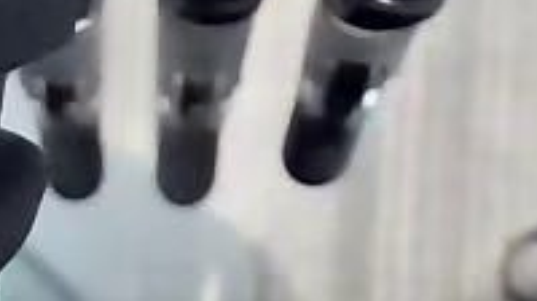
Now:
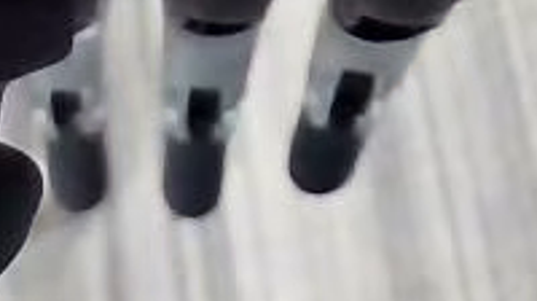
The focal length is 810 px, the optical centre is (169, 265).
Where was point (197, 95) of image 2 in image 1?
on the gripper
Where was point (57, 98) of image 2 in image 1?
on the gripper
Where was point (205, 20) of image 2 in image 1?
on the gripper
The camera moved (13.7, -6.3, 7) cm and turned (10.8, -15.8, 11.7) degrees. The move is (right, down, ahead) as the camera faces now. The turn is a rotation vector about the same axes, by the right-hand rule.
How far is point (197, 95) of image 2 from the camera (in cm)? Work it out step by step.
Same point in image 1: it moves with the camera, so can't triangulate
Estimated depth ≈ 16.2 cm
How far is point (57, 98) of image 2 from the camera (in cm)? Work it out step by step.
Same point in image 1: it moves with the camera, so can't triangulate
Estimated depth ≈ 14.9 cm
